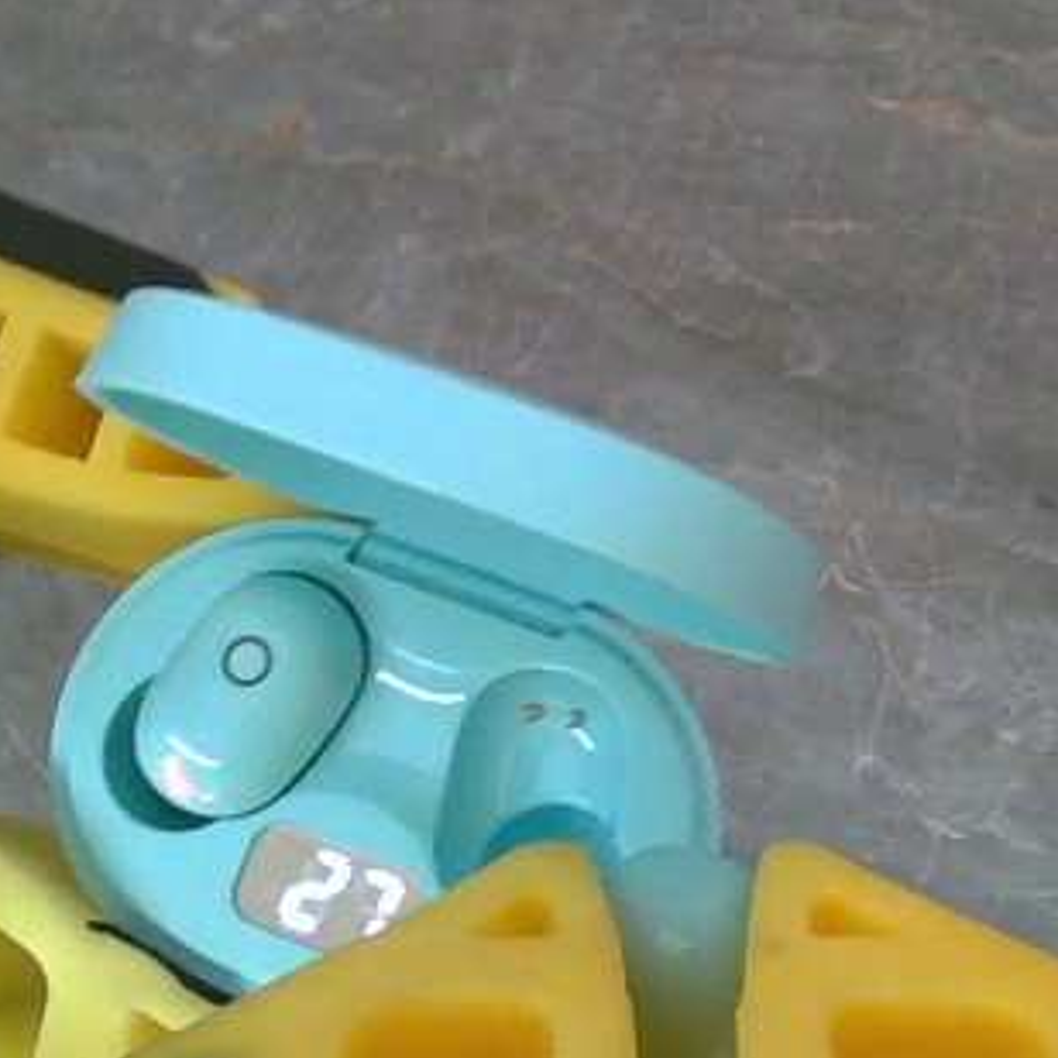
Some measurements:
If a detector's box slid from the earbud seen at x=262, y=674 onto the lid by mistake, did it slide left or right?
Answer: Right
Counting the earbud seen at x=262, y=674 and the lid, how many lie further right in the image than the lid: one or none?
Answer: None
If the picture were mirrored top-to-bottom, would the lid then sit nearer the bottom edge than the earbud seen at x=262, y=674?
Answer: Yes
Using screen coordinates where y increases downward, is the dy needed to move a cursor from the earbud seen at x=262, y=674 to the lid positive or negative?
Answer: Negative
